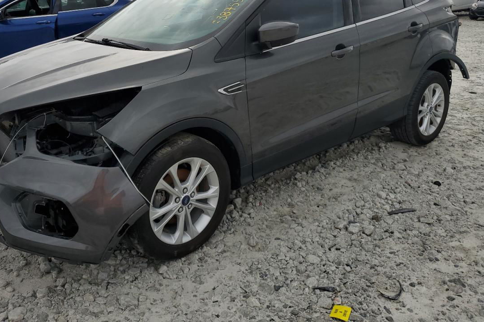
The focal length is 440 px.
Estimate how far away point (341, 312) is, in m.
2.23
